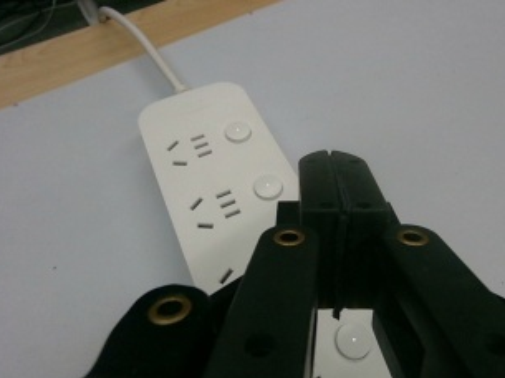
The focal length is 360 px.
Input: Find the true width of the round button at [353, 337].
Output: 1.3 centimetres
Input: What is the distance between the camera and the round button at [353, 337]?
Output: 14.3 centimetres
